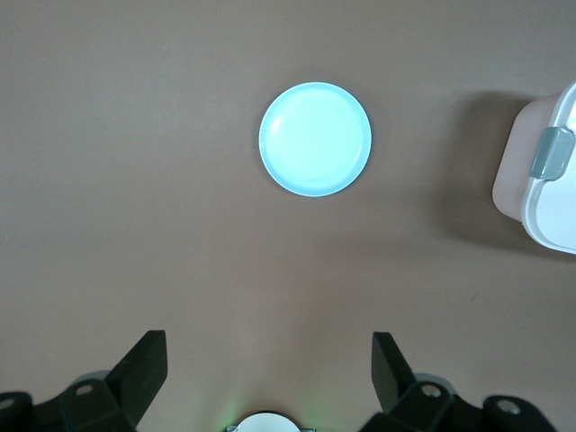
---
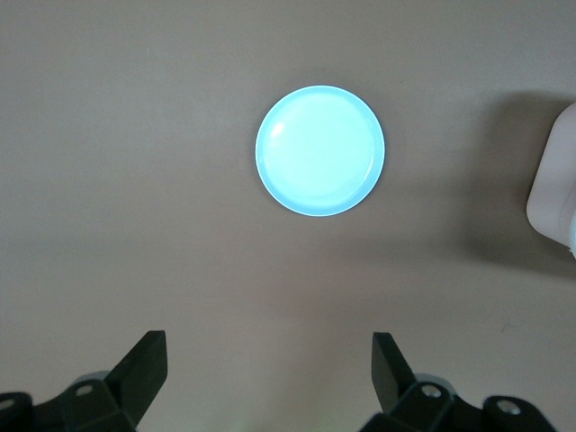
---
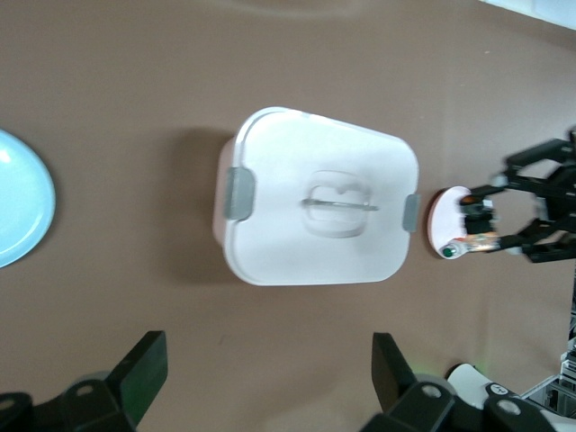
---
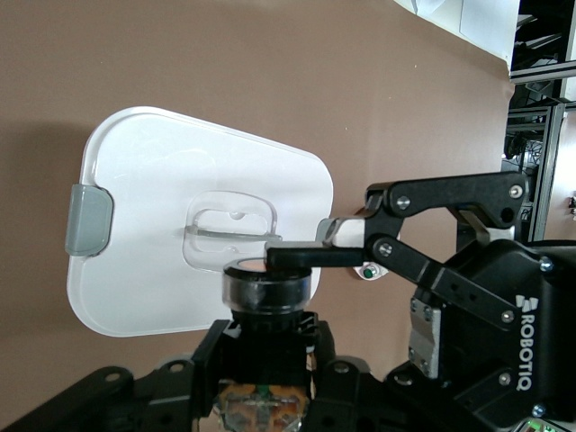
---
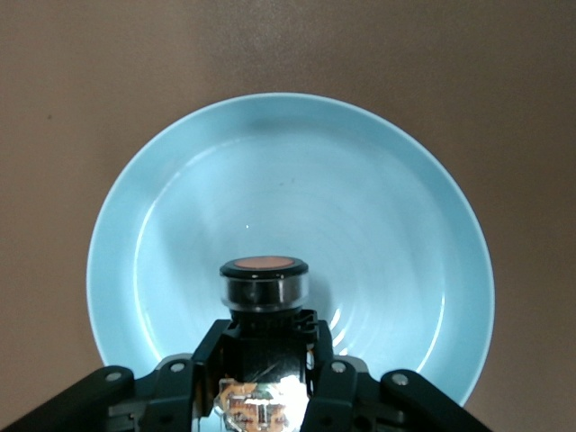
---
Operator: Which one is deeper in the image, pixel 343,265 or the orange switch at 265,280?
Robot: Pixel 343,265
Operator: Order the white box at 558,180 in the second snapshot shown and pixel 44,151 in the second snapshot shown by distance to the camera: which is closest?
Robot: The white box at 558,180 in the second snapshot shown
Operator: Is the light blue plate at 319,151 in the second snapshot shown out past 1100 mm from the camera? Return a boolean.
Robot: False
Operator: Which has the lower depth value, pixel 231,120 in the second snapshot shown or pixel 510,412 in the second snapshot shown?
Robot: Pixel 510,412 in the second snapshot shown
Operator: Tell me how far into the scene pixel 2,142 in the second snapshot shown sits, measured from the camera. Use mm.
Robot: 547 mm
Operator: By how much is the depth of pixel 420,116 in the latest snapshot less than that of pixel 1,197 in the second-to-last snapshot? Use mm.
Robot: 234 mm
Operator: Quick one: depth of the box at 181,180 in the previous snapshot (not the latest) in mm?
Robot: 367 mm
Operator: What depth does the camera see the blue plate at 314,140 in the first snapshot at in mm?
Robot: 588 mm
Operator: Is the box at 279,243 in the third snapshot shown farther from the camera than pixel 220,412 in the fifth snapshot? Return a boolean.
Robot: True
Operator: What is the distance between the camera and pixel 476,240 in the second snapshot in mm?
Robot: 533 mm
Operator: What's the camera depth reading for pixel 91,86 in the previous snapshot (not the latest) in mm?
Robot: 434 mm
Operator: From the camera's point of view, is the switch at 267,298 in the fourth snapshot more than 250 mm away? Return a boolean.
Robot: False
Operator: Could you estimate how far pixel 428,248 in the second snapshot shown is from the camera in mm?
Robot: 541 mm
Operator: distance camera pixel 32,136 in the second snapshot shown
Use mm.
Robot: 542 mm
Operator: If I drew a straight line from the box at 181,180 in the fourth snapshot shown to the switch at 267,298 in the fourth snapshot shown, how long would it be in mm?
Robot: 264 mm
